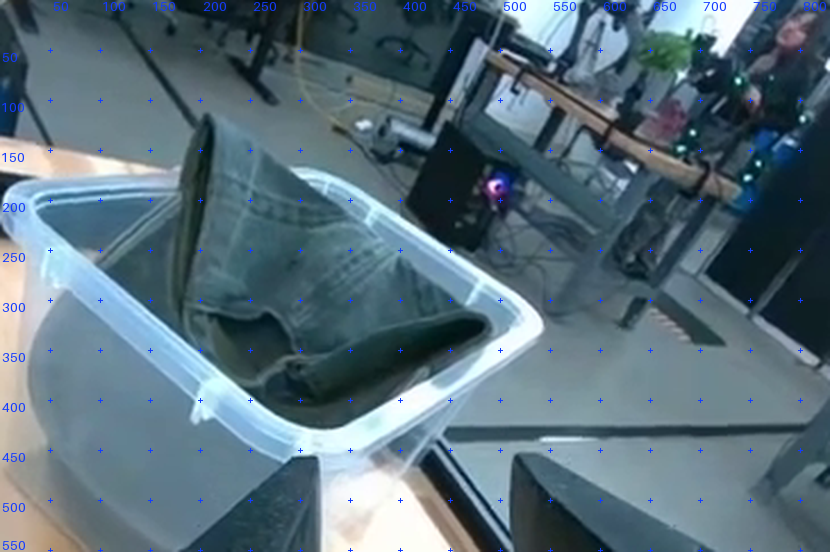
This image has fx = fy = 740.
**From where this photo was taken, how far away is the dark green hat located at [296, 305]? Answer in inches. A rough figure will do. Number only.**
16

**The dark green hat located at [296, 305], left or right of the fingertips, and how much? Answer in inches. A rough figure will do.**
2 to the left

